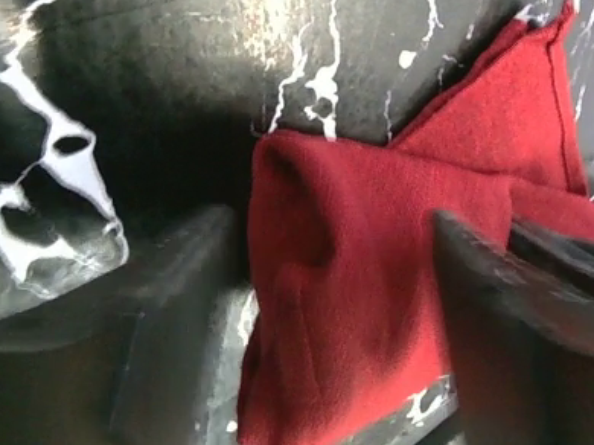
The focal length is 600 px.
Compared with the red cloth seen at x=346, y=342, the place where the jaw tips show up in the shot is higher.
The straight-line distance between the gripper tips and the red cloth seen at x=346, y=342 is 3.0 centimeters.
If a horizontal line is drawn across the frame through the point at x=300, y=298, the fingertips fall above it.
